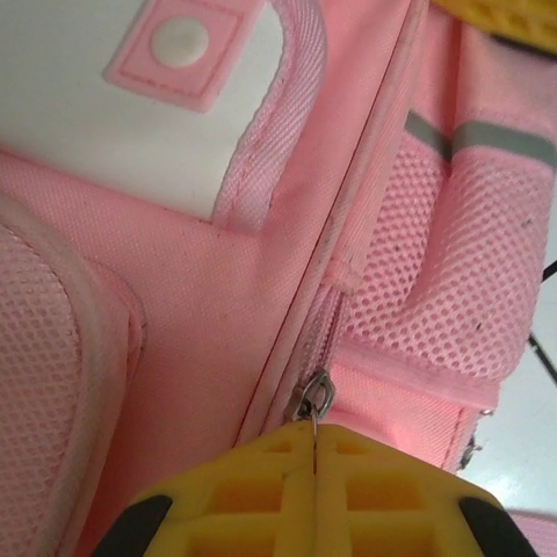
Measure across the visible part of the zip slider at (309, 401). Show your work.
True span ≈ 1.4 cm
Opposite edges: (289, 418), (333, 383)
Span in the image = √((333 - 289)² + (418 - 383)²) = 56 px
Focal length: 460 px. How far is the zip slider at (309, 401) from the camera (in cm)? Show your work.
Depth = focal length · true span / span in the image = 460 · 1.4 / 56 = 11.5 cm
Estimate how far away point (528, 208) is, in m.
0.139
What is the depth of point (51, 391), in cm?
9.5
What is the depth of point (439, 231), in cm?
13.6
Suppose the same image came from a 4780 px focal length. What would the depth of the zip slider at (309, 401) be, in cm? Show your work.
Depth = focal length · true span / span in the image = 4780 · 1.4 / 56 = 119.5 cm
